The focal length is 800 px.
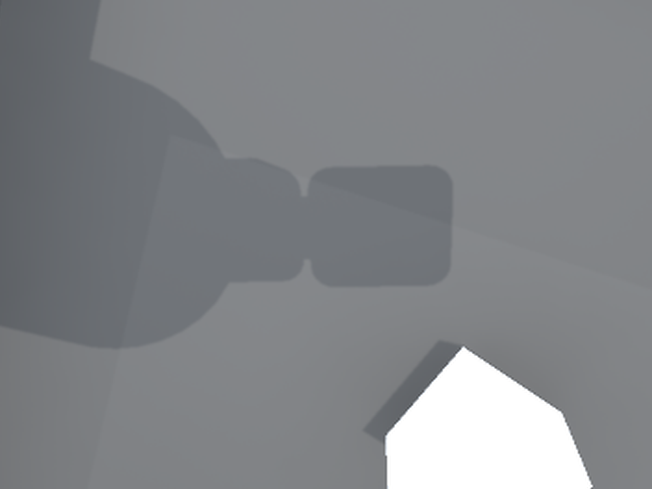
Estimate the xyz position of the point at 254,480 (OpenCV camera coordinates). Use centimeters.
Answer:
(-1.9, 6.3, 21.0)

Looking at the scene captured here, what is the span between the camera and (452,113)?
17.4 centimetres

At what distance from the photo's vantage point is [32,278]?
0.193 meters

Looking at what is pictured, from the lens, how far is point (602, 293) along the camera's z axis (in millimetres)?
187

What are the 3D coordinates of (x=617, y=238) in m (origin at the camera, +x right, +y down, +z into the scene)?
(0.067, -0.002, 0.182)

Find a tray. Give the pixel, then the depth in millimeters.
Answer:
[349, 199], 182 millimeters

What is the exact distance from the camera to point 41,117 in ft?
0.589

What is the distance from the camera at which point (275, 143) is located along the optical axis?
0.586 ft

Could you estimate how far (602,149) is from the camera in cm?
17.5

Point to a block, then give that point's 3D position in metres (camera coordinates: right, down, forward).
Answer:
[482, 463], at (0.034, 0.047, 0.167)

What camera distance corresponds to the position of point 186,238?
187mm

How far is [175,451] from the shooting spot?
0.681ft

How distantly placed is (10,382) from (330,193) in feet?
0.314

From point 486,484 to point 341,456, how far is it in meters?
0.048
